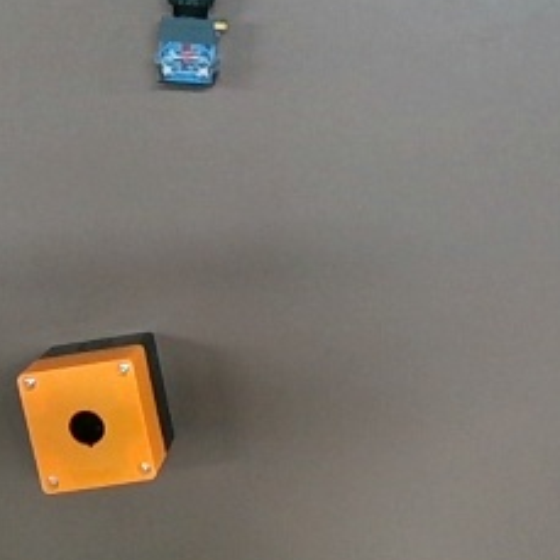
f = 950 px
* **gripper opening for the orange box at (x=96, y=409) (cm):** 8.3
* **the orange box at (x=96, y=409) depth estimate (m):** 0.569
